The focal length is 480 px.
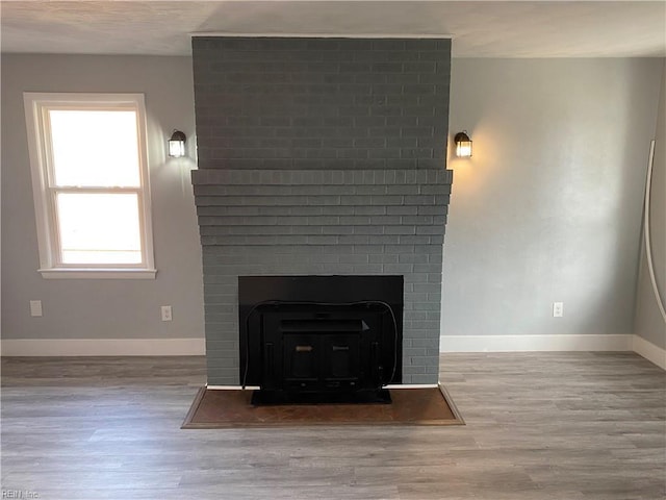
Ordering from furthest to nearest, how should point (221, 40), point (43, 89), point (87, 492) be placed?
point (43, 89)
point (221, 40)
point (87, 492)

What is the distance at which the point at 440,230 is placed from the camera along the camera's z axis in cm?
303

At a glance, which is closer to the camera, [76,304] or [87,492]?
[87,492]

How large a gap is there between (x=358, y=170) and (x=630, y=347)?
2.70 m

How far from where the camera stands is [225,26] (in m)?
2.65

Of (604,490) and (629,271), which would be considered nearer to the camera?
(604,490)

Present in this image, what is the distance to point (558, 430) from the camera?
2.67 meters

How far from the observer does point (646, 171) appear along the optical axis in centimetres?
362

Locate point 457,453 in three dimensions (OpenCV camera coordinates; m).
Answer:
(0.63, 1.03, 2.46)

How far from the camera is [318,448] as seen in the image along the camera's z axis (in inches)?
98.7

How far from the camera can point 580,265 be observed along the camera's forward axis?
147 inches

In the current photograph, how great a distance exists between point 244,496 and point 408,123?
2.18 meters

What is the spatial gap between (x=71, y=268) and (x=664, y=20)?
13.5 feet

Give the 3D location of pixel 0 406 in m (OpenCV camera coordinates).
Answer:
(-2.01, 0.95, 2.92)

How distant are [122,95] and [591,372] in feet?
12.6

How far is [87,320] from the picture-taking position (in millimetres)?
3674

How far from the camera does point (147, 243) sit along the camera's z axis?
3588mm

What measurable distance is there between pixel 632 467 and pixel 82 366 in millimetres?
3488

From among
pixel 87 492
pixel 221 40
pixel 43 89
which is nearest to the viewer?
pixel 87 492

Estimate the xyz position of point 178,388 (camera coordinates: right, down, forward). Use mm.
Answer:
(-1015, 906, 3172)

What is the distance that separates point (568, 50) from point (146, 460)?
354 cm

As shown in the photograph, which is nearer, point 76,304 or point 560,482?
point 560,482

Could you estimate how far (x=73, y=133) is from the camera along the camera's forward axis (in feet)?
11.5
